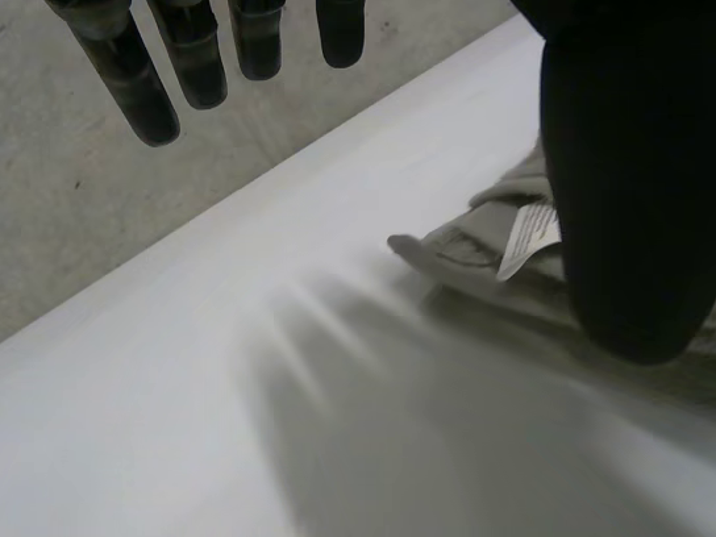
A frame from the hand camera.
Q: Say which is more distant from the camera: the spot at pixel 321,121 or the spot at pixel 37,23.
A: The spot at pixel 321,121
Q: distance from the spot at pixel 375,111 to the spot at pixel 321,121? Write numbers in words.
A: Eight centimetres
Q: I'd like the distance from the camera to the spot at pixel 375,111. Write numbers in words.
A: Sixty-two centimetres
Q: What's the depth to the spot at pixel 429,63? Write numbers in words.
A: Sixty-nine centimetres
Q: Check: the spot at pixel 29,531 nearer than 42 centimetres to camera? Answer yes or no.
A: Yes
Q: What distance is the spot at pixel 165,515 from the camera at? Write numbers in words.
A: Eighteen centimetres
